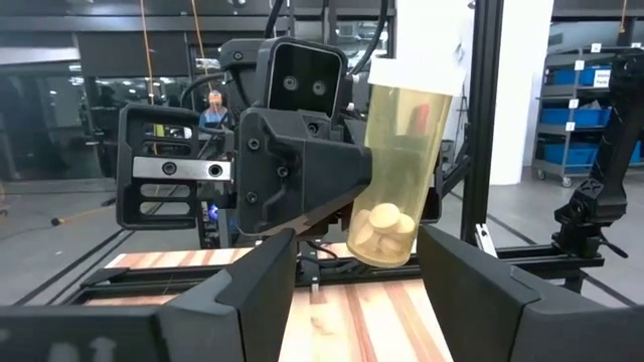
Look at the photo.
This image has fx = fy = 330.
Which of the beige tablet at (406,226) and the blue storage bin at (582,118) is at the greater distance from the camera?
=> The blue storage bin.
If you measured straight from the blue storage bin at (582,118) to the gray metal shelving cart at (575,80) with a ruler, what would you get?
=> 51.8 cm.
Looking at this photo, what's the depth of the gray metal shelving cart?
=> 436.4 cm.
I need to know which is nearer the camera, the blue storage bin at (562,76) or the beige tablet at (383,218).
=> The beige tablet.
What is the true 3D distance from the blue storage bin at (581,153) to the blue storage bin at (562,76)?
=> 110.2 cm.
